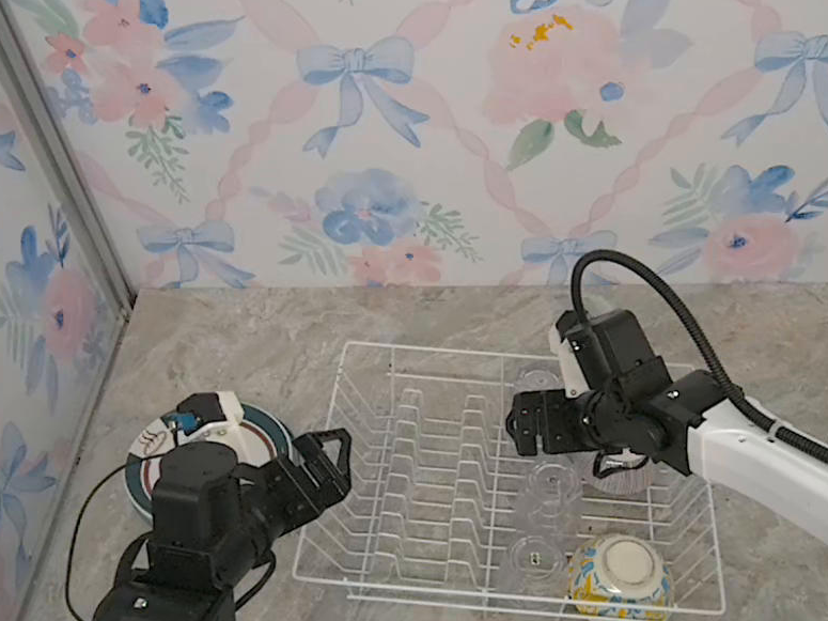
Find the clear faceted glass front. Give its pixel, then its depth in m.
(535, 561), 0.837 m
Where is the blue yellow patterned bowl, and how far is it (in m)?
(623, 585), 0.859 m
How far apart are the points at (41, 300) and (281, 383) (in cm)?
32.6
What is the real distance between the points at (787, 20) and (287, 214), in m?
0.690
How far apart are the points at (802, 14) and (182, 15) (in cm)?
72.1
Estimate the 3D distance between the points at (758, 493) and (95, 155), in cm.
93.2
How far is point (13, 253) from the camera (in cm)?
98.0
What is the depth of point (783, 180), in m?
1.098
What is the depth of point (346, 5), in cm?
91.9
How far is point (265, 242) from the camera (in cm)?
118.1
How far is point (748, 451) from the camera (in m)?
0.592
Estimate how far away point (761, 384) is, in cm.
112.4
